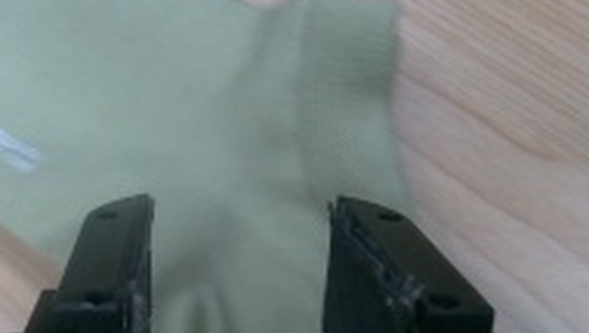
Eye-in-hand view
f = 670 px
Of the point at (288,47) and the point at (559,121), the lower depth value goes to the point at (288,47).
In camera coordinates, the point at (124,41) has a depth of 15.8 centimeters.
The image puts the point at (479,238) at a depth of 15.6 centimeters.
The point at (408,100) is at a depth of 16.7 centimeters.
From the viewpoint of this photo, the point at (448,168) is 16.1 centimeters away.
In camera coordinates, the point at (100,16) has a depth of 16.0 centimeters.
